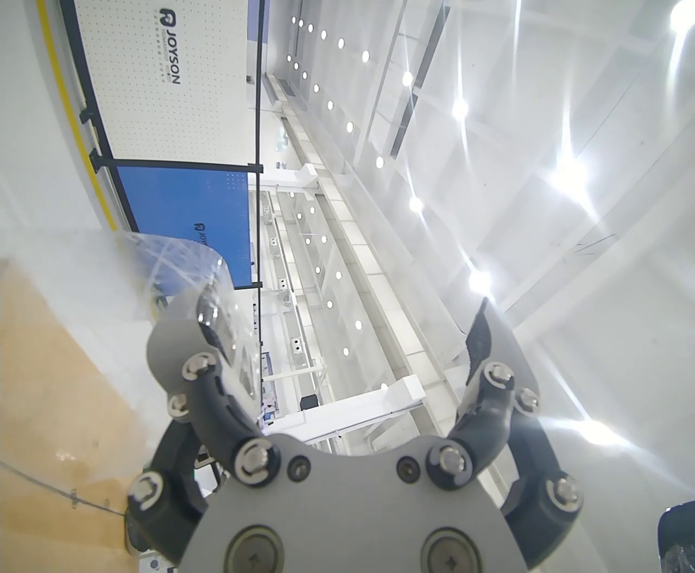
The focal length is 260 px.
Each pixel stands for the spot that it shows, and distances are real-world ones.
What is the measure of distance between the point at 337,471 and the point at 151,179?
2.629 meters

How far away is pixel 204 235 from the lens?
2.443 metres

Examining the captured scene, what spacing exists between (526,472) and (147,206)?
2778 mm

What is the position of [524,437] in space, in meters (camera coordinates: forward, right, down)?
(0.075, 0.051, 0.045)

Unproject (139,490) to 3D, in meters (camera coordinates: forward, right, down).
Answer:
(0.062, -0.056, 0.053)

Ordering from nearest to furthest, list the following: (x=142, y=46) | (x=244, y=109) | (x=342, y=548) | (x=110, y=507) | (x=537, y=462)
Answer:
(x=342, y=548) < (x=537, y=462) < (x=110, y=507) < (x=142, y=46) < (x=244, y=109)

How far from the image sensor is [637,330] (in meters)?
2.805

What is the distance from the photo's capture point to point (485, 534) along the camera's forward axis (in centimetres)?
4.9

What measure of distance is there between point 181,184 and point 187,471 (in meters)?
2.557

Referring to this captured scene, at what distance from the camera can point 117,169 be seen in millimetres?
1823

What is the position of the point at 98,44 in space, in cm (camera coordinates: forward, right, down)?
(131.0, -150.2, -141.3)

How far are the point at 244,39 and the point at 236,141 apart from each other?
650 mm

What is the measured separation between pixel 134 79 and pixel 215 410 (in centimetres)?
238.0

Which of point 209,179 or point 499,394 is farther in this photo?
point 209,179

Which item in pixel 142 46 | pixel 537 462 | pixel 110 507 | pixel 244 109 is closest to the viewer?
pixel 537 462

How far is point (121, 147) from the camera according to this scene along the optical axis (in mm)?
1743

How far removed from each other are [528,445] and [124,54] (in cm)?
242.2

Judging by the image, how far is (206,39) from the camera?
1.475 m

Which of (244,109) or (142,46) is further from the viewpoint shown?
(244,109)

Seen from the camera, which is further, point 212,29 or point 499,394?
point 212,29

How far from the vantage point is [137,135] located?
1721 millimetres

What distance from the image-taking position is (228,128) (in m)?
1.883

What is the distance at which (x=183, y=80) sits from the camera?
158.5cm
